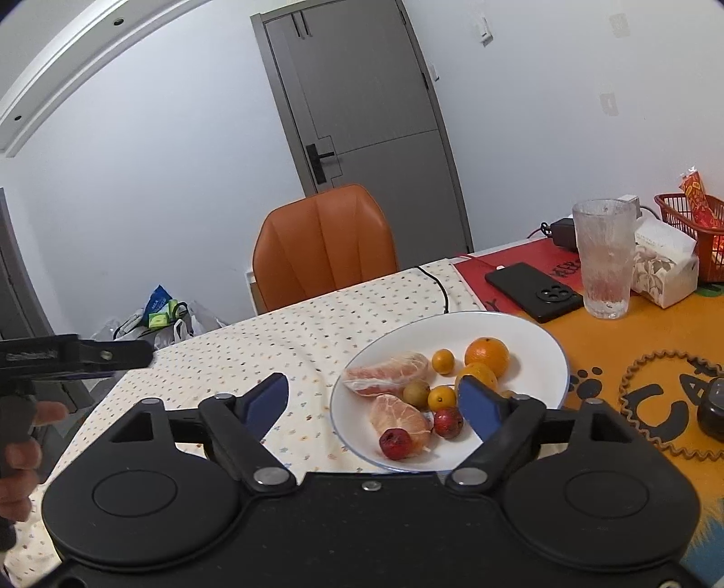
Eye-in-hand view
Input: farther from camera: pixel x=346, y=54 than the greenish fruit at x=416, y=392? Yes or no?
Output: yes
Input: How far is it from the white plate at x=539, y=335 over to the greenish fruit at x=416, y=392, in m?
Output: I get 0.125 m.
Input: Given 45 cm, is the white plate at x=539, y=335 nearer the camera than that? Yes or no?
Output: yes
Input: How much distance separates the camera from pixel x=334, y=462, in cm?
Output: It's 26.3 cm away.
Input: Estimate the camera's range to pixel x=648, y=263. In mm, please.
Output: Looks like 304 mm.
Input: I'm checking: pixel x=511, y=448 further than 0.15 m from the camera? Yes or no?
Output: no
